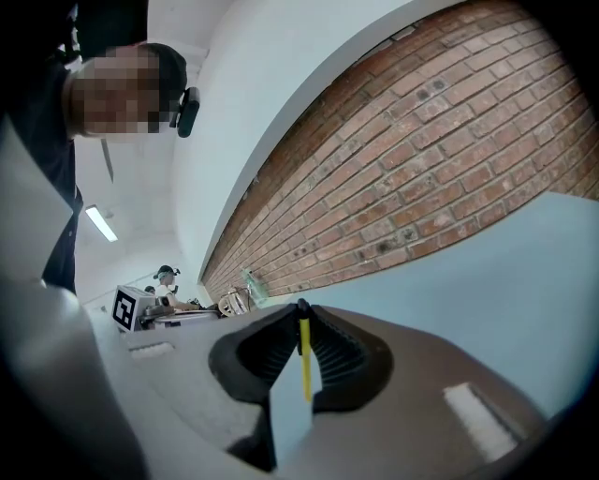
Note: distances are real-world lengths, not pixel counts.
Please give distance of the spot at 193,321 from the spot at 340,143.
Roughly 59.7cm in a straight line.
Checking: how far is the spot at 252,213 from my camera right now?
That's 83.7cm.
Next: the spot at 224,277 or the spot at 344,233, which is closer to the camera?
The spot at 344,233 is closest.
